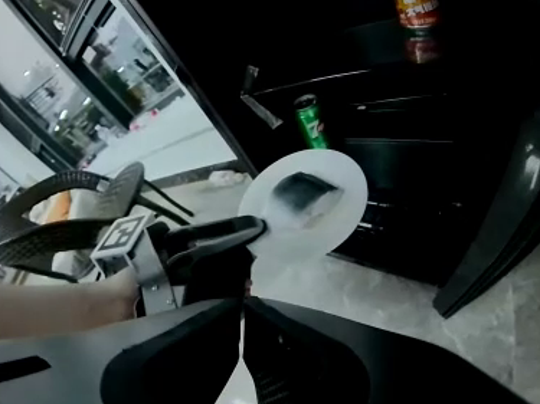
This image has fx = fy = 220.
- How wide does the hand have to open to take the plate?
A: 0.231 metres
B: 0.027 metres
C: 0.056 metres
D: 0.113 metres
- D
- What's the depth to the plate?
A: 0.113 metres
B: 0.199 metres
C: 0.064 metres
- B
